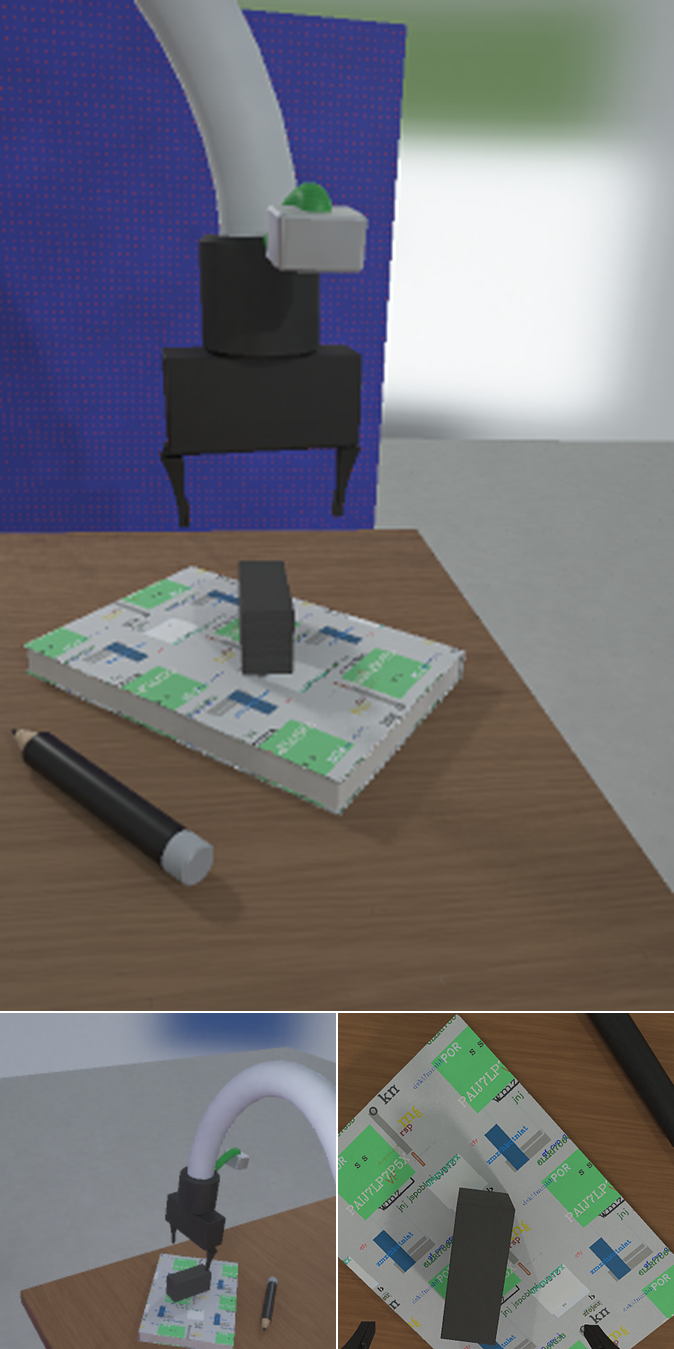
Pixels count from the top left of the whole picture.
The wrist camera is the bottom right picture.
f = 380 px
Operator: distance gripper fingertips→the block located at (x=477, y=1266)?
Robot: 42 mm
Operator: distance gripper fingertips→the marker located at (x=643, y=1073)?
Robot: 169 mm
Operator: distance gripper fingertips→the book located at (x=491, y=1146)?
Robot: 107 mm
